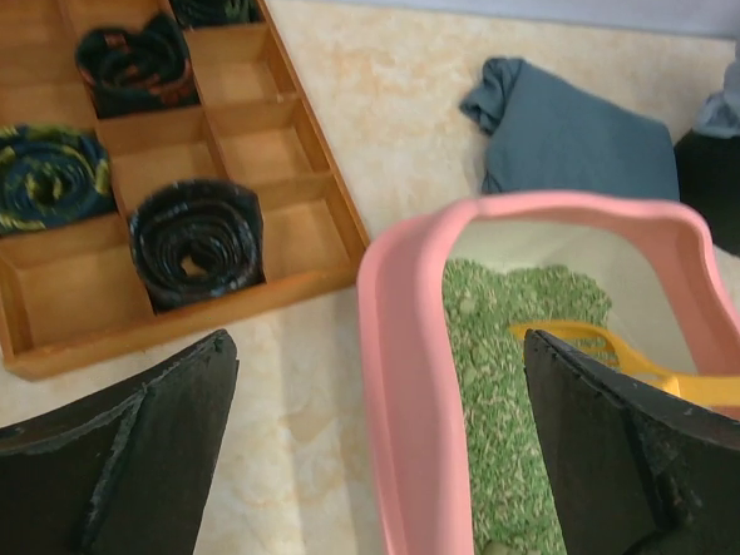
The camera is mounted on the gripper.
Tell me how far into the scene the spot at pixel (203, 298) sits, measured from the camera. It's roughly 33.6 cm from the lens.
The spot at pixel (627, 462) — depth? Maybe 8.5 cm.
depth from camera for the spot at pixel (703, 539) Estimated at 6.6 cm.
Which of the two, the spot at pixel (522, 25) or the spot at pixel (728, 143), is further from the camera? The spot at pixel (522, 25) is further.
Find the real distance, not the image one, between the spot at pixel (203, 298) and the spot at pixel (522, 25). That's roughly 55.1 cm.
